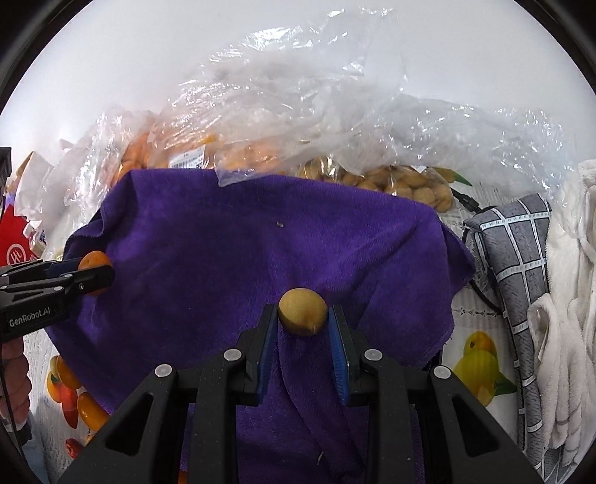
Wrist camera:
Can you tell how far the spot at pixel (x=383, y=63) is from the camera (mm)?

The camera is 121 mm from the spot at pixel (x=383, y=63).

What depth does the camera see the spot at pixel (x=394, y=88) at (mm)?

Roughly 129 mm.

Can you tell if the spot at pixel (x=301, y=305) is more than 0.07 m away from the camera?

Yes.

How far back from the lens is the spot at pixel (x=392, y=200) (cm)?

Close to 15.5 cm.

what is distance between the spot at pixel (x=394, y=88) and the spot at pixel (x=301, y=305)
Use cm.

Around 16.6 cm.

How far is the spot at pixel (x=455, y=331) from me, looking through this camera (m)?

About 0.135 m from the camera.

